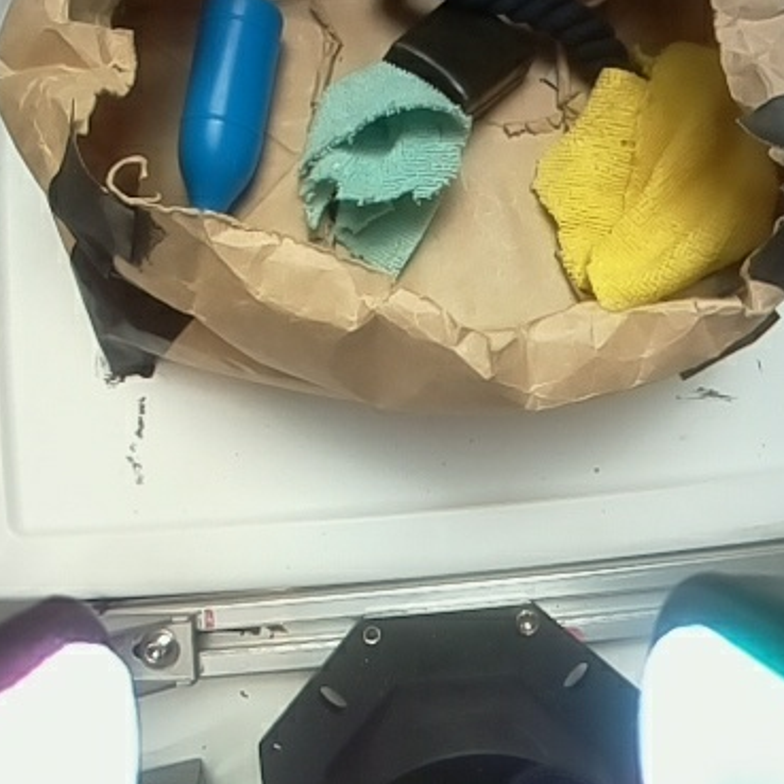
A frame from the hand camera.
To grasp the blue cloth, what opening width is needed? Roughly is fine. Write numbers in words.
Six centimetres

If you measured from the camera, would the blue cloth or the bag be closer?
The bag

